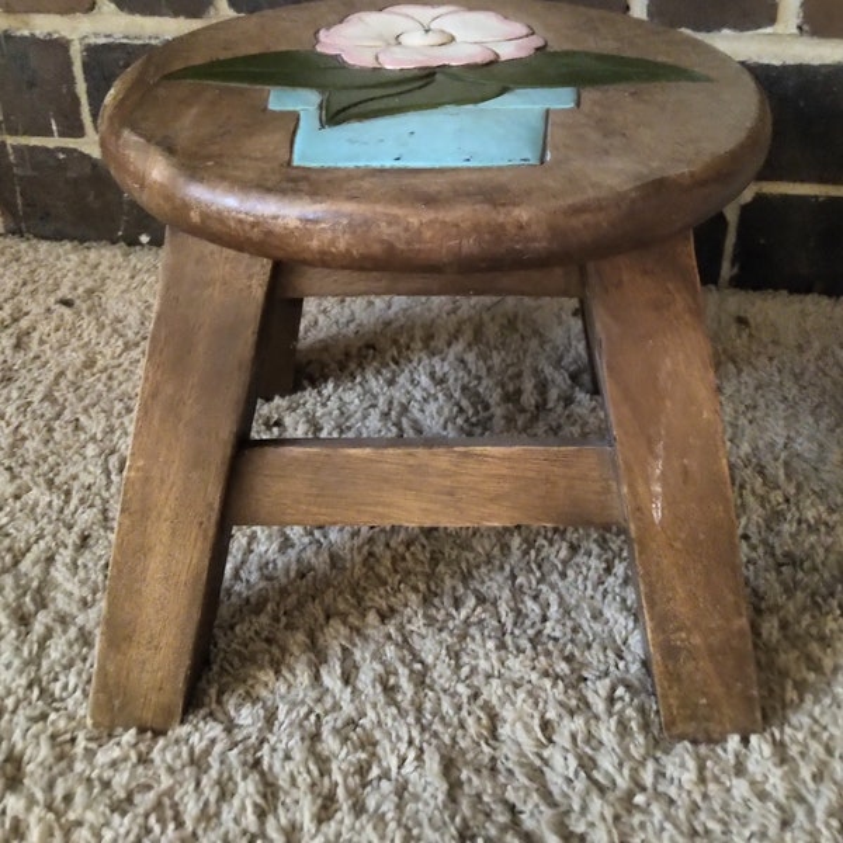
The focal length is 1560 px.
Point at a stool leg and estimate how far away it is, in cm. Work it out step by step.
Location: (675, 488)
Opposite edges: (637, 252), (713, 736)
Apparent size = √((713 − 637)² + (736 − 252)²) = 490 px
Physical size ≈ 20.5 cm
Depth = focal length × physical size / apparent size = 1560 × 20.5 / 490 = 65.3 cm
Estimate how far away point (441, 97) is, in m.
0.657
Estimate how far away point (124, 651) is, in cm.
67.8
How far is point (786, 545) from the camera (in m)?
0.771
